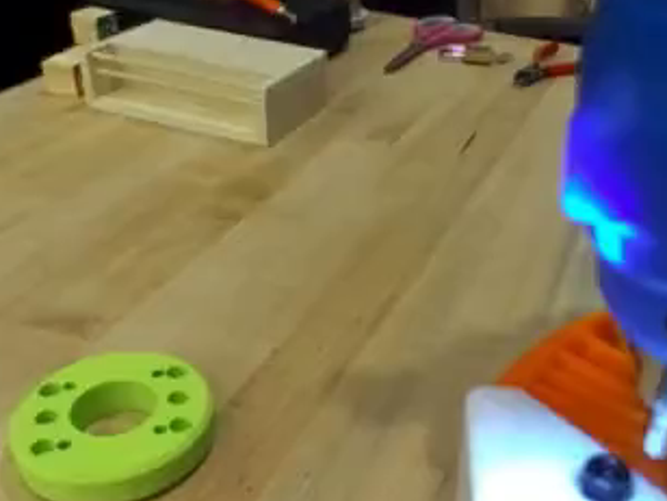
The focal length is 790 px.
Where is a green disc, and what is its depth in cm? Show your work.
Pixel: (111, 424)
Edges: (9, 430), (208, 430)
Apparent size = 208 - 9 = 199 px
Real size ≈ 8.6 cm
Distance = focal length * real size / apparent size = 790 * 8.6 / 199 = 34.1 cm
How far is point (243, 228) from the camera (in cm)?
54.7
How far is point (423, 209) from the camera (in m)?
0.59
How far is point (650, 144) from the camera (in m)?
0.10
